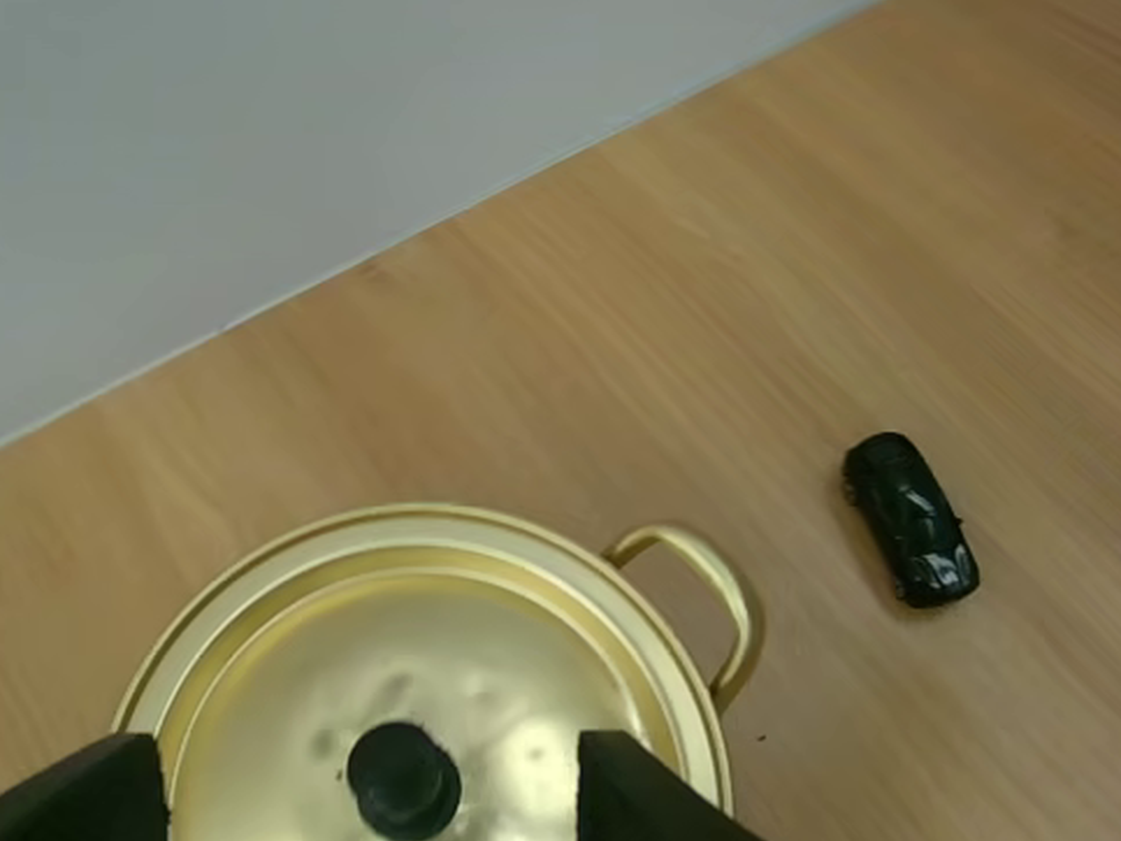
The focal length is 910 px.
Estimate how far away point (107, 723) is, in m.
0.33
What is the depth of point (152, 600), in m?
0.35
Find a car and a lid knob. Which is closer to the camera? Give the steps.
Car: at (892, 484), depth ≈ 33.5 cm
Lid knob: at (400, 774), depth ≈ 21.9 cm
Compare the depths: 21.9 < 33.5
Closer to the camera: lid knob
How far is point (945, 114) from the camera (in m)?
0.44
